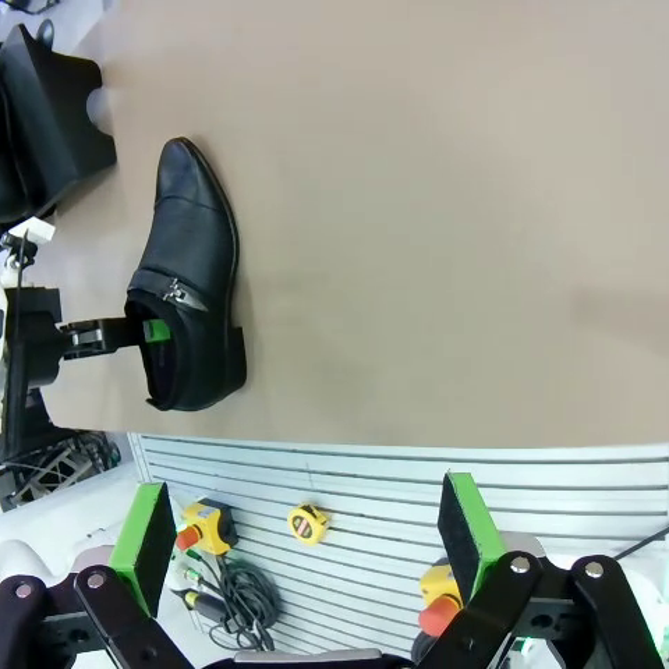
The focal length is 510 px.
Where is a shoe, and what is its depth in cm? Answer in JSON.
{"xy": [190, 279], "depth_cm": 46.7}
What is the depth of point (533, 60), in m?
0.274
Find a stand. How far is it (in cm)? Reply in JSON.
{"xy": [48, 106], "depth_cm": 53.2}
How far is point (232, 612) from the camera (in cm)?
89.5
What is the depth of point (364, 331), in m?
0.421
